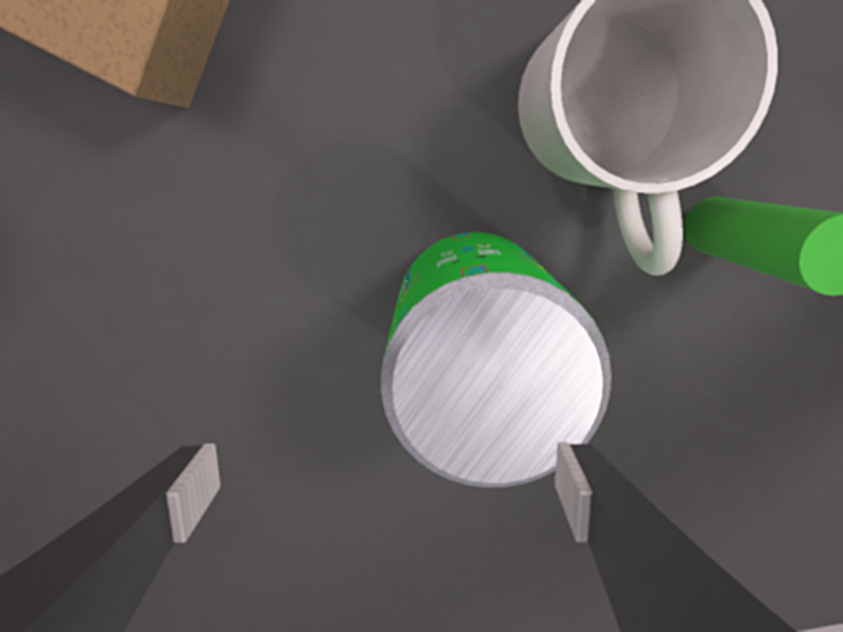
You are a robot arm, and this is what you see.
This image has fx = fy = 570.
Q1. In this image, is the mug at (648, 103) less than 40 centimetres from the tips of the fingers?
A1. Yes.

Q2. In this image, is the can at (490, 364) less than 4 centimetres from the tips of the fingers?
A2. No.

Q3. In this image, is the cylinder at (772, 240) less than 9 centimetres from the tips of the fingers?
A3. No.

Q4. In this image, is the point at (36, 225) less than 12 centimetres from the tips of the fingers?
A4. No.

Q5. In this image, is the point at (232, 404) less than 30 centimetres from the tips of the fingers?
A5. Yes.

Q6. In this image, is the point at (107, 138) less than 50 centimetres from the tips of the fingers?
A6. Yes.

